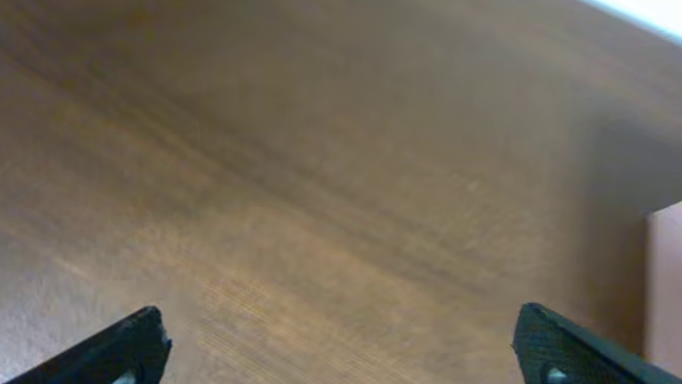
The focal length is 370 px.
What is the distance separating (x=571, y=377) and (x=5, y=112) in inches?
14.32

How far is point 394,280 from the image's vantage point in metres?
0.26

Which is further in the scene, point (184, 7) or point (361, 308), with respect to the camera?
point (184, 7)

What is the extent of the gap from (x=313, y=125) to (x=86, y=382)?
25.4 centimetres

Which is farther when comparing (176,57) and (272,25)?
(272,25)

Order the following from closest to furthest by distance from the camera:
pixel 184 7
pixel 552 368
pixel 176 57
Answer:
pixel 552 368 < pixel 176 57 < pixel 184 7

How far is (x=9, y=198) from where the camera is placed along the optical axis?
0.797ft

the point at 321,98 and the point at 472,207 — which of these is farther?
the point at 321,98

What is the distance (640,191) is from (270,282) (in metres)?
0.33

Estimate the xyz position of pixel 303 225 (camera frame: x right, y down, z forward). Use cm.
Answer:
(-2.7, 2.4, 26.4)

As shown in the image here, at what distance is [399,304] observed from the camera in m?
0.25

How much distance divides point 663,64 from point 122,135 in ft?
1.80

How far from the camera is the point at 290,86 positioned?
0.32m

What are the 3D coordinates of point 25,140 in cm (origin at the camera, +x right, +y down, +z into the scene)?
(-22.3, -3.7, 26.3)

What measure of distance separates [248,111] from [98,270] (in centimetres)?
15.4

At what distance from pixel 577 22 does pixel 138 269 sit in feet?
1.66

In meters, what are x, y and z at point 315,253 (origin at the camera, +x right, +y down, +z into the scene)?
(-0.017, 0.042, 0.256)

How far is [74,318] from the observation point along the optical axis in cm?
21.7

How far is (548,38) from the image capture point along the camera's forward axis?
15.80 inches

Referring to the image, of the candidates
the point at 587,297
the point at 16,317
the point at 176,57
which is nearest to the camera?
the point at 16,317

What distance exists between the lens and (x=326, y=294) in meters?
0.24

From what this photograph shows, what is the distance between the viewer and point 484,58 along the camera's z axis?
0.37 metres

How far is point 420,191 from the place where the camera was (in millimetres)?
290
